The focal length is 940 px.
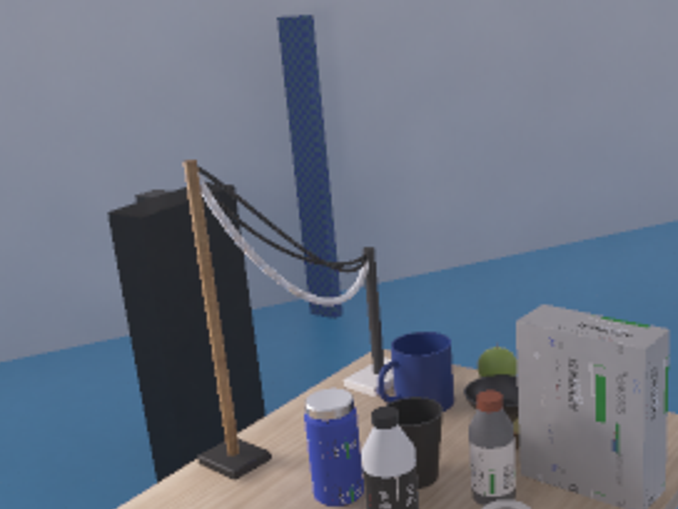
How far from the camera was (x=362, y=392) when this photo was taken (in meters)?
1.431

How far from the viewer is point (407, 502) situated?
40.63 inches

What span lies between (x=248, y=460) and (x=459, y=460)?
279 millimetres

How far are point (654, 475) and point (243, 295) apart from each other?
1815mm

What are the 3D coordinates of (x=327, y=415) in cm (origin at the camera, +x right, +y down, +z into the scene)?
(-1.2, 19.3, 109.9)

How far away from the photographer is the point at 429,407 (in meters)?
1.182

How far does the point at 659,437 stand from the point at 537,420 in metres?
0.144

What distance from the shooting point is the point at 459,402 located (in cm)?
136.7

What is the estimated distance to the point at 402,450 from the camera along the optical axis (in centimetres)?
101.9

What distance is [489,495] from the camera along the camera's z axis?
3.606 ft

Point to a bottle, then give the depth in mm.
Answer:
(390, 482), 1019 mm

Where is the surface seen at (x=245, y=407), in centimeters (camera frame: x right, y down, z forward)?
(-27.7, 47.1, 282.0)

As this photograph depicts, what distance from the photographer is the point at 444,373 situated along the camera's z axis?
4.370ft

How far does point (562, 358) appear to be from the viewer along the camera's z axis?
42.13 inches

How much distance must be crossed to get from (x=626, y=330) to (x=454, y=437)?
0.328 m

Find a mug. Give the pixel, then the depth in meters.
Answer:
[420, 368], 1.317 meters
